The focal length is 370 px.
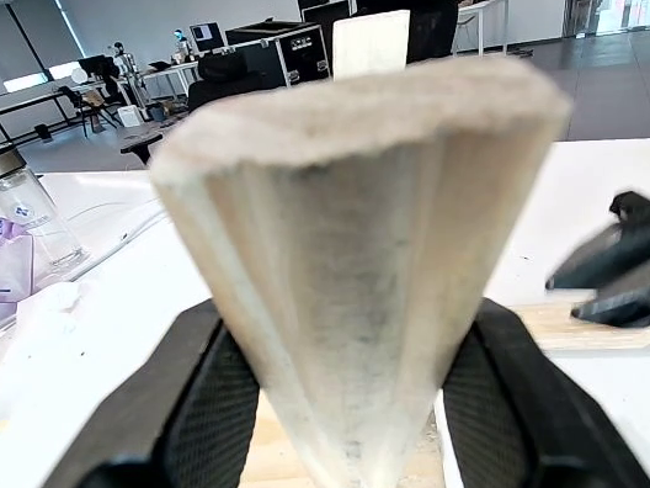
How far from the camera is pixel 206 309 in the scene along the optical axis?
0.07 meters

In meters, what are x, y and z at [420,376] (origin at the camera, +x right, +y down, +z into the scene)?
(0.019, 0.027, 0.072)

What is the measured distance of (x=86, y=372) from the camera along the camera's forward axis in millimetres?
311

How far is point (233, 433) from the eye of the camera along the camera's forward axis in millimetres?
68

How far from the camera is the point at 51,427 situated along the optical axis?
27.0 cm

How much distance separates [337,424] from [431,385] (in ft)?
0.08

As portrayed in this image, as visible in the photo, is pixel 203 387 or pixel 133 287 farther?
pixel 133 287

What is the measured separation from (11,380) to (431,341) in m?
0.39

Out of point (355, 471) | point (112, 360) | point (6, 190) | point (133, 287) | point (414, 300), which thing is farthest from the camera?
point (6, 190)

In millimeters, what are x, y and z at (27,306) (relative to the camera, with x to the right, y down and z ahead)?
(-317, 67, 413)

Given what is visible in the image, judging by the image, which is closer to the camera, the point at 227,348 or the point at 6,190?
the point at 227,348

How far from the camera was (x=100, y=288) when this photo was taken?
41.0cm

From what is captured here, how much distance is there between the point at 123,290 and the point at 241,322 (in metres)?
0.39

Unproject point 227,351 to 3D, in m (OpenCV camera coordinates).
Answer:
(-0.017, 0.019, 0.066)

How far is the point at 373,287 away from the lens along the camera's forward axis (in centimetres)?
5.5

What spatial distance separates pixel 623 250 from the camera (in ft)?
0.52

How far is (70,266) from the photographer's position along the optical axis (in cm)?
46.4

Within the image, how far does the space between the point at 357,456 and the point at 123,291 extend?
1.225 feet

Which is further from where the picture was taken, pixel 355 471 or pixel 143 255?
pixel 143 255

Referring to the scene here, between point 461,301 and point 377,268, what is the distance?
17 mm

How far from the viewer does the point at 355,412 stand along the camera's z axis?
7.9cm

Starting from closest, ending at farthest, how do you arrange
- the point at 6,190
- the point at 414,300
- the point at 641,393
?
the point at 414,300 < the point at 641,393 < the point at 6,190
